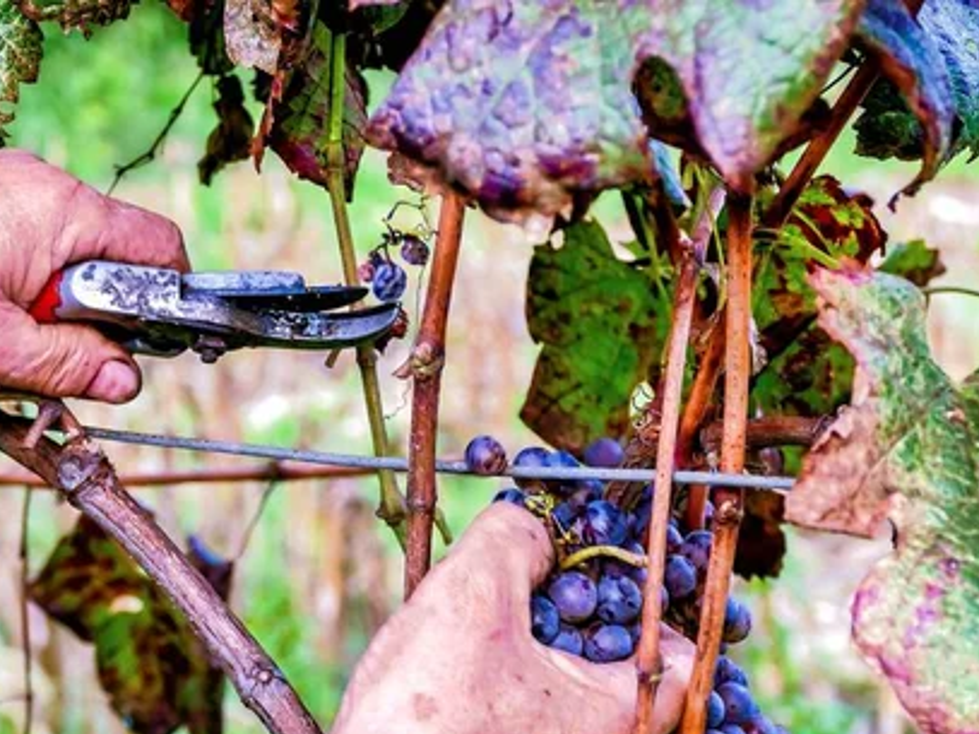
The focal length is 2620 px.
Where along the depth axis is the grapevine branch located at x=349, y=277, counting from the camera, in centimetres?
approx. 76.7 centimetres

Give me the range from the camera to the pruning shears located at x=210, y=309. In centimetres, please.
approx. 72.1 centimetres

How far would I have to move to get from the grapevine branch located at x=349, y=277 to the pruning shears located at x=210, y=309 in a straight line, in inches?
approx. 2.3 inches

